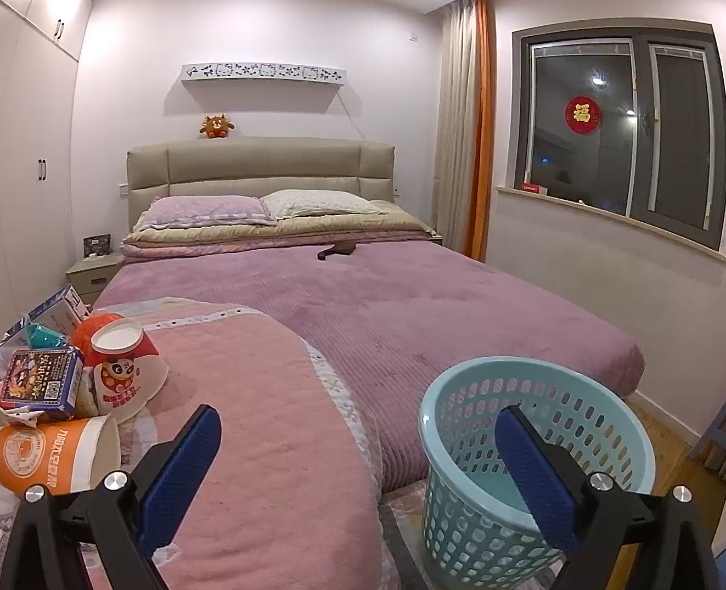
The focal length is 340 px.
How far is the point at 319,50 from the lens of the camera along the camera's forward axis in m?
2.017

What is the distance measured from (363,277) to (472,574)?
1.058m

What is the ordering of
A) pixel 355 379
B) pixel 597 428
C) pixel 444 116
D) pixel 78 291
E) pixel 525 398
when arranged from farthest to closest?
pixel 444 116 → pixel 78 291 → pixel 355 379 → pixel 525 398 → pixel 597 428

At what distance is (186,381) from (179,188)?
77.68 inches

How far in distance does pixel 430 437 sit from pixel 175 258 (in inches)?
59.31

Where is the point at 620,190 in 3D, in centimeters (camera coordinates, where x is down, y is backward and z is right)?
(-62.1, -143.9, 145.0)

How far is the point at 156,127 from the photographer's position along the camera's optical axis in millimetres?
1769

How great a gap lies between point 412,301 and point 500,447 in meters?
0.953

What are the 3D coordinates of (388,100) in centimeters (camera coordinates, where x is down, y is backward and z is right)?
(-157.1, -239.5, 20.6)

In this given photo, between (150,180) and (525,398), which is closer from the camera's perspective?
(525,398)

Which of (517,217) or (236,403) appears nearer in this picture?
(236,403)

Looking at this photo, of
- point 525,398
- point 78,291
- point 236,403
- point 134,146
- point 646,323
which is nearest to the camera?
point 236,403

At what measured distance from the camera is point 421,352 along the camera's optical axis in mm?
752

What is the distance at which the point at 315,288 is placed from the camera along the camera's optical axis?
1.110 metres

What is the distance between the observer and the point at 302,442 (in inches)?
9.35

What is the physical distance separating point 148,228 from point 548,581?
1882 millimetres

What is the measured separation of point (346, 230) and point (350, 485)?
1656 mm

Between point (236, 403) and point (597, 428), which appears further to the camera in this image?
point (597, 428)

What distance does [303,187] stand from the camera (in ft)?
7.039

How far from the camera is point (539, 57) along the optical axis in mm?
1704

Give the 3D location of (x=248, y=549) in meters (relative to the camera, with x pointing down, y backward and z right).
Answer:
(0.148, -0.149, -0.068)

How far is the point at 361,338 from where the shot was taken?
0.800 meters

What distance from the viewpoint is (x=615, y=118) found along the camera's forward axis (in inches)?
53.18
